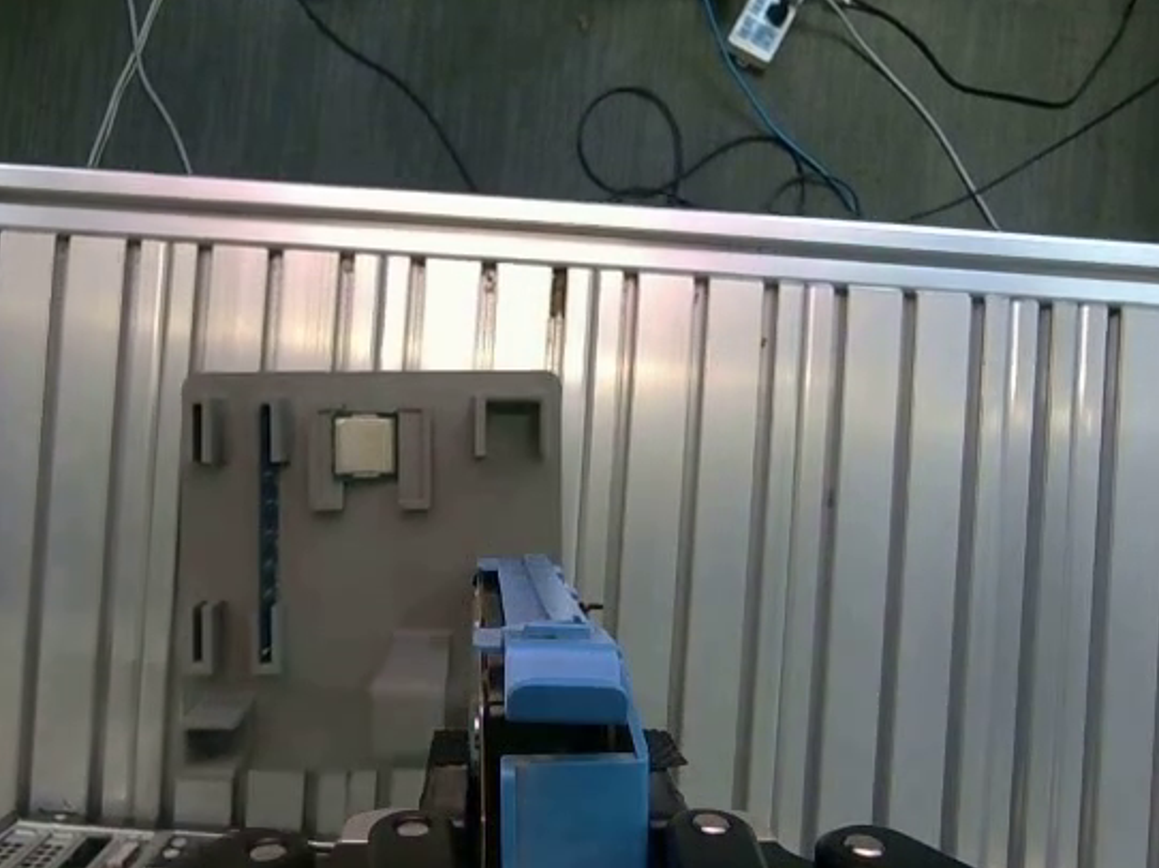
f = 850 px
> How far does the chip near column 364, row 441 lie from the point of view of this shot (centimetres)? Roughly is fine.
It's 46 centimetres away.
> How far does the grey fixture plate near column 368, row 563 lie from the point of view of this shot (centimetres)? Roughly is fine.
It's 46 centimetres away.
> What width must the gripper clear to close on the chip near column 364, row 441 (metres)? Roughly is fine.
Around 0.03 metres across.
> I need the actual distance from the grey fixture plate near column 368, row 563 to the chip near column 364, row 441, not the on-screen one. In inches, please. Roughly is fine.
3 inches or so.
